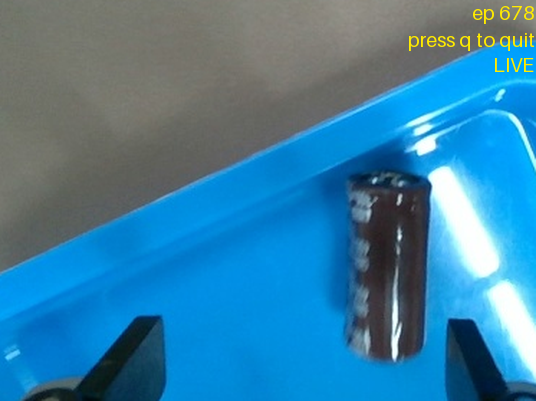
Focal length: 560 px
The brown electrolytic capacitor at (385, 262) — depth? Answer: The depth of the brown electrolytic capacitor at (385, 262) is 186 millimeters.
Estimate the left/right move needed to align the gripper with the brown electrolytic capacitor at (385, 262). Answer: Measured sideways from the fingers, the position of the brown electrolytic capacitor at (385, 262) is 26 millimeters to the right.
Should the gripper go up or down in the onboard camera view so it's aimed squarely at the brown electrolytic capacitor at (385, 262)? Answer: As shown by the wrist cam, the gripper reaches the brown electrolytic capacitor at (385, 262) in aim by moving up.
